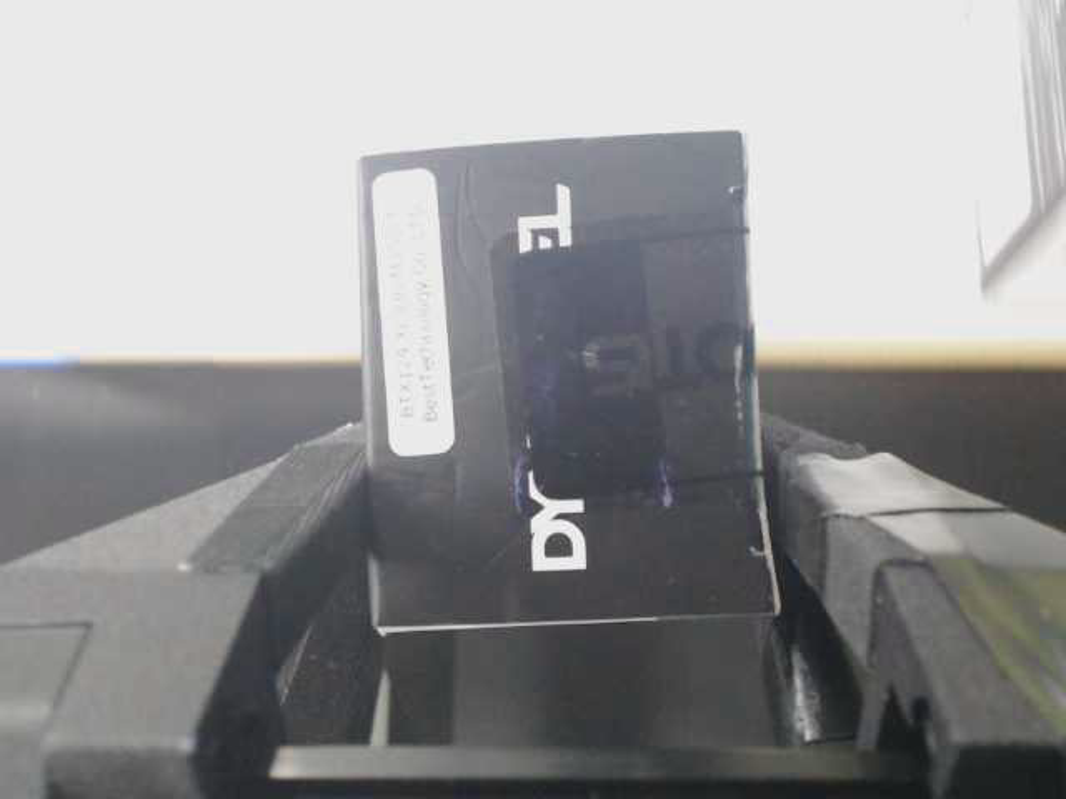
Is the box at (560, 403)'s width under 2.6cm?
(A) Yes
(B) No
(B)
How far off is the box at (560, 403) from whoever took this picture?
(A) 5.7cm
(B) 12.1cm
(B)
